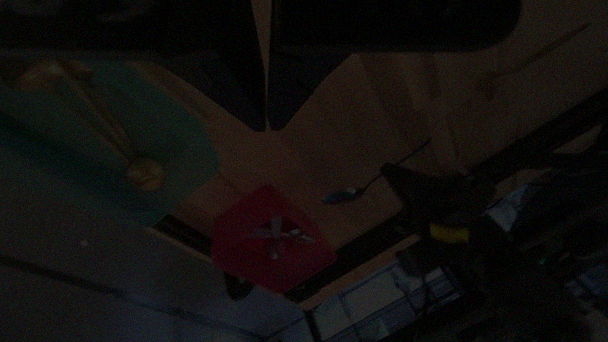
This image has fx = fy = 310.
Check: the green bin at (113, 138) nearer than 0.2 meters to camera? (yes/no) no
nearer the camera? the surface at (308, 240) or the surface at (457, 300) the surface at (308, 240)
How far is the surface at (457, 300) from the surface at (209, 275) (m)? 1.660 meters
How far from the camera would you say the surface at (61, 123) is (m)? 0.299 meters
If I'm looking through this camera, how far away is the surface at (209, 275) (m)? 2.077 meters
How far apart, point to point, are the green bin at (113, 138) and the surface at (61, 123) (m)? 0.046 meters
